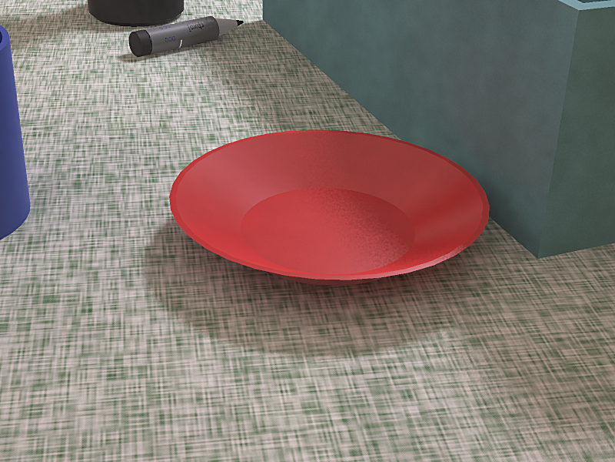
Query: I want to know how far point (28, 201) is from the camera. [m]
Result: Close to 0.493 m.
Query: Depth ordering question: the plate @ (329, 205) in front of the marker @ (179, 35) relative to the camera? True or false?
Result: True
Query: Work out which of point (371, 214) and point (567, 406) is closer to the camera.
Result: The closer one is point (567, 406).
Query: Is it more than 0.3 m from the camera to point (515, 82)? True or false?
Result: True
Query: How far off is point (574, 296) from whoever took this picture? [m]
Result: Close to 0.443 m.
